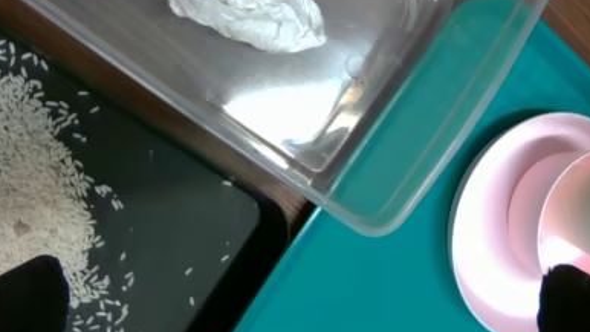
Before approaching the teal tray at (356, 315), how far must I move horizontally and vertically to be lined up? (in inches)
right by 1.5 and down by 9.0
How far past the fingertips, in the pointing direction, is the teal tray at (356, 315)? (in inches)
7.6
